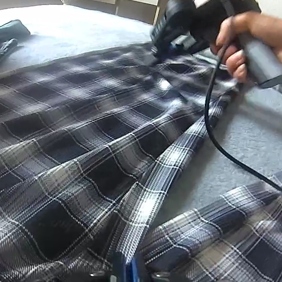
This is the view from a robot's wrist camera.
The estimated depth of the plaid shirt at <2, 170> from the camera is 17.8 cm.
Between the plaid shirt at <2, 170> and the spot at <50, 217>, the distance is 5.5 cm.
Relative to the camera, the spot at <195, 138> sits at a depth of 27.4 cm.
